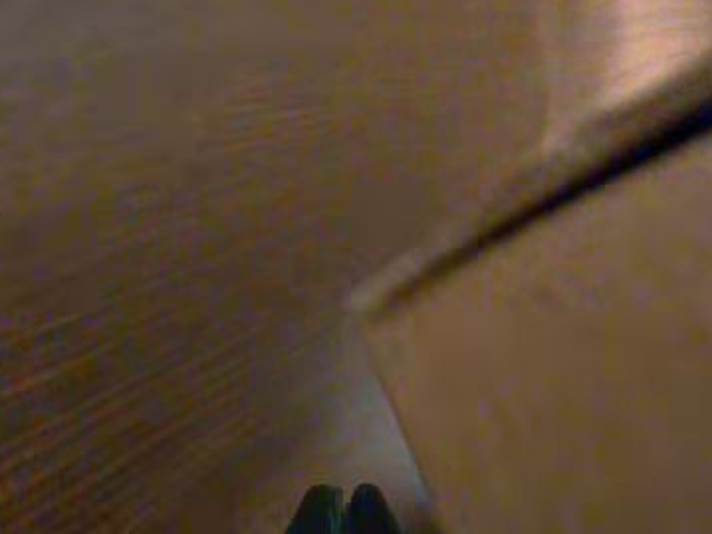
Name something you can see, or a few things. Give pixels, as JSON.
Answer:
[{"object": "box wall", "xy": [709, 388]}]

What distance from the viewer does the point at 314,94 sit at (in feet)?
0.405

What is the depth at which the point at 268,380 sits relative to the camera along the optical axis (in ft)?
0.369

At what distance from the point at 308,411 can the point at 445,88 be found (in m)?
0.090

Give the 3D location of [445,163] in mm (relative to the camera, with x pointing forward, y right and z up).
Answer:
(165, 23, 26)

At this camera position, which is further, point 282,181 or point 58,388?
point 282,181

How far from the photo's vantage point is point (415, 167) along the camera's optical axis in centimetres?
15.4

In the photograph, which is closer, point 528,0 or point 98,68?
point 98,68

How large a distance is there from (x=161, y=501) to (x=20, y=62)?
0.062m

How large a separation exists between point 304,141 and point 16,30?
2.15 inches

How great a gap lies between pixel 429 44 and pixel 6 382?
121 millimetres

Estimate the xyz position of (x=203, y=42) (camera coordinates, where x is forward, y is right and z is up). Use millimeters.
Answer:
(100, -24, 35)

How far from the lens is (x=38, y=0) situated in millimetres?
79

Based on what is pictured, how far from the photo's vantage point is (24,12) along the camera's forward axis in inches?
3.05

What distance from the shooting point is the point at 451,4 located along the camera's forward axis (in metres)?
0.165

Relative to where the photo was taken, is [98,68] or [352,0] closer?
[98,68]

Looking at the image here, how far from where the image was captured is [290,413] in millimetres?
118

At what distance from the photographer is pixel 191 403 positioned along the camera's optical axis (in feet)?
0.323
